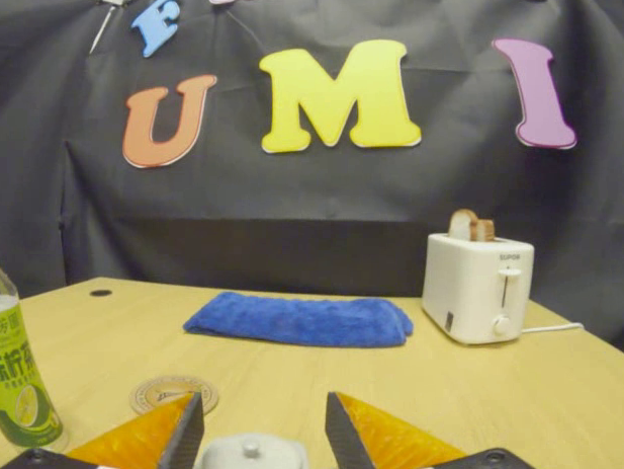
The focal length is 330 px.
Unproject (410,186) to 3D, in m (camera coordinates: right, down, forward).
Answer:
(0.191, -0.108, 0.625)

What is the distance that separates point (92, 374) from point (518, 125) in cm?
81.5

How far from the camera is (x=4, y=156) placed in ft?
2.27

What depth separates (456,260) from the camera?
1.456 feet

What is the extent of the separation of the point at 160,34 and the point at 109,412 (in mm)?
1171

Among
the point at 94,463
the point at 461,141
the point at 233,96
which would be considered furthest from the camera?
the point at 233,96

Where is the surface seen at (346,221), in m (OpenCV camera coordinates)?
(0.070, -0.032, 0.666)

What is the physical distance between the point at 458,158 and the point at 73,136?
1.14m

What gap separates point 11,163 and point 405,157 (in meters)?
1.11

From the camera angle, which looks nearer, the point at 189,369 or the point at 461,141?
the point at 189,369

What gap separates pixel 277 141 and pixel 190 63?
424 mm

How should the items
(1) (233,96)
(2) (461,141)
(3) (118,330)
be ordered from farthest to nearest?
(1) (233,96)
(2) (461,141)
(3) (118,330)

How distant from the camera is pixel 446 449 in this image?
0.08 metres

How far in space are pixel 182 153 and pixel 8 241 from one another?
25.13 inches

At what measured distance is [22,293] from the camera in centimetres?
73.9

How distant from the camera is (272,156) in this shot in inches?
28.15

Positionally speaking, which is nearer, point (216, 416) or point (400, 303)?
point (216, 416)

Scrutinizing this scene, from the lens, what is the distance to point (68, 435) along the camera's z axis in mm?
167

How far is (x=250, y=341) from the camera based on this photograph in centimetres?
43.1

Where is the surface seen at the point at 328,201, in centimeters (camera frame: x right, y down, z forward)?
(3.4, -7.8, 67.8)

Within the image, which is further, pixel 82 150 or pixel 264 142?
pixel 82 150

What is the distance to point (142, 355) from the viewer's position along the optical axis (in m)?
0.36

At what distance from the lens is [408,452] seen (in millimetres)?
84
